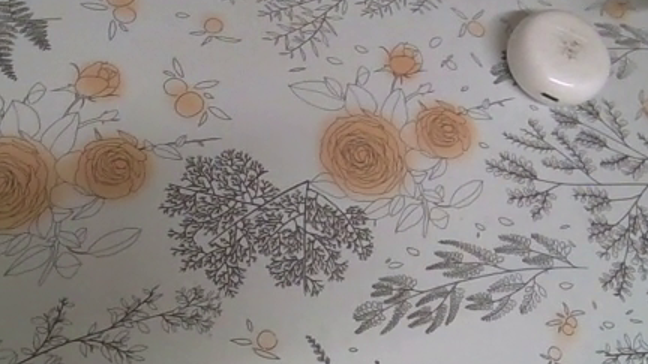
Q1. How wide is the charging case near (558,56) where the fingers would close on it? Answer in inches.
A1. 2 in

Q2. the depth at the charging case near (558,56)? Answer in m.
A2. 0.27 m

